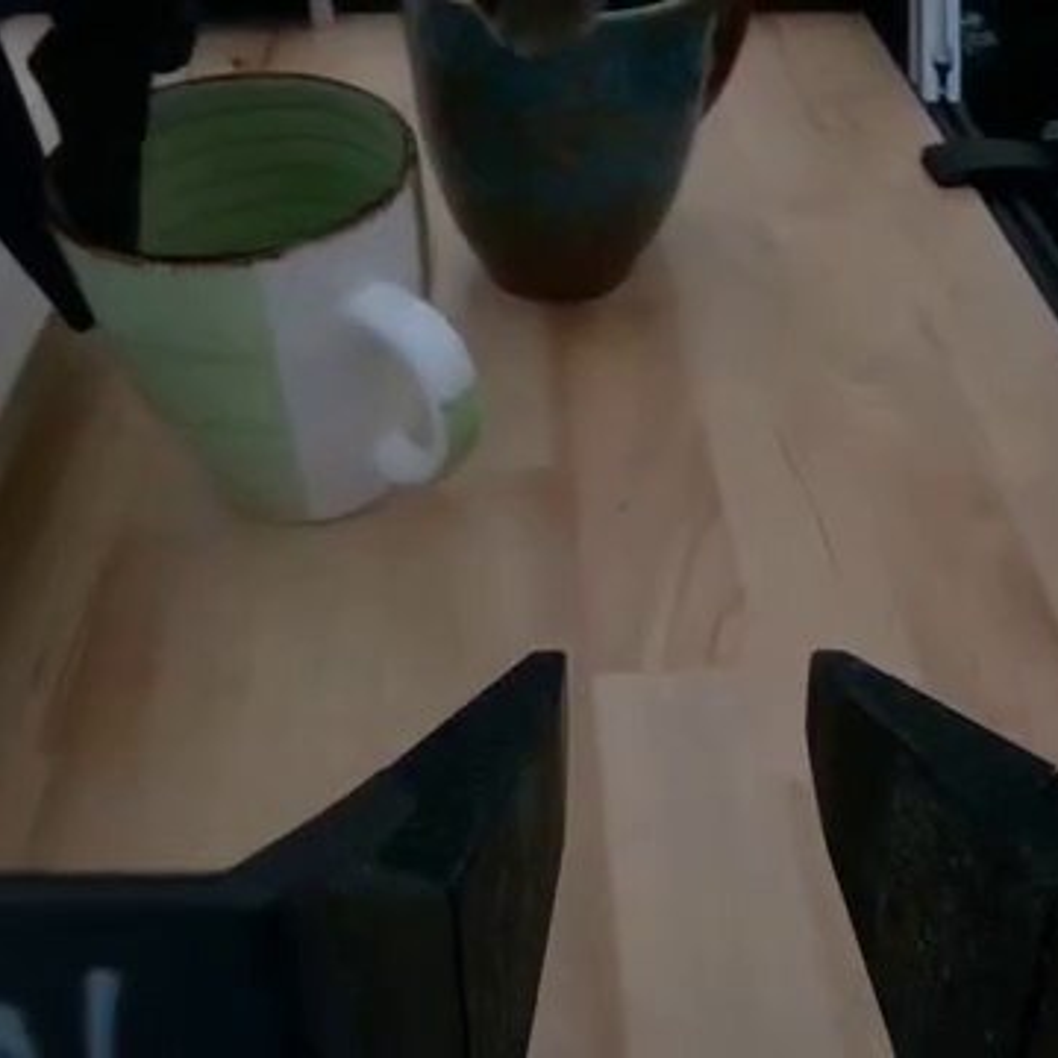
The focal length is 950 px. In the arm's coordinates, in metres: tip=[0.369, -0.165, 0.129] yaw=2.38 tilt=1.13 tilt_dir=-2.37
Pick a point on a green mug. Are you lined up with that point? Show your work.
Green mug: pixel (271, 280)
Where the gripper would land if lowered straight down: (622, 1055)
Gap right in the image ~ -0.085 m
Gap up in the image ~ 0.125 m
Image right, in the arm's axes = (cos(yaw), sin(yaw)) = (cos(2.38), sin(2.38)) = (-0.724, 0.690)
Image up, in the arm's axes = (-sin(yaw), cos(yaw)) = (-0.690, -0.724)
Move = gap right * image right + gap up * image up = -0.085 * (-0.724, 0.690) + 0.125 * (-0.690, -0.724) = (-0.025, -0.149) m
Target = tip + move = (0.369, -0.165) + (-0.025, -0.149) = (0.344, -0.314) m
Length of the move = sqrt((-0.025)**2 + (-0.149)**2) = 0.151 m
Lined up (within 0.02 m)? 0.151 >= 0.02, so no
